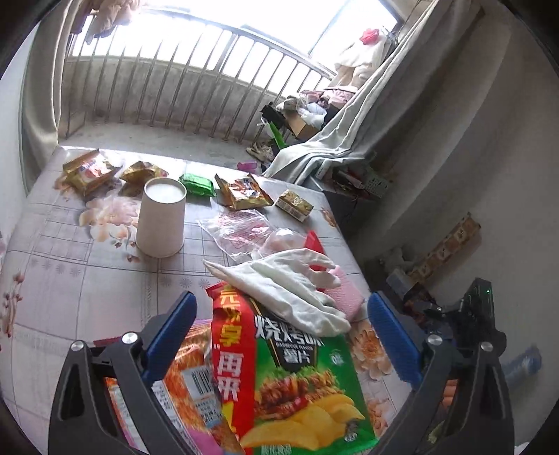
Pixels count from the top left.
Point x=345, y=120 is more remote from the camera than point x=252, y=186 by 55.0 cm.
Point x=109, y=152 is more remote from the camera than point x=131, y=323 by 15.3 cm.
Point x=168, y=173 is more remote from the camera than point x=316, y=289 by 8.9 cm.
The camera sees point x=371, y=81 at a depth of 81.9 cm.
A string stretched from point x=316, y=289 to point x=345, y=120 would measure 103.2 cm.
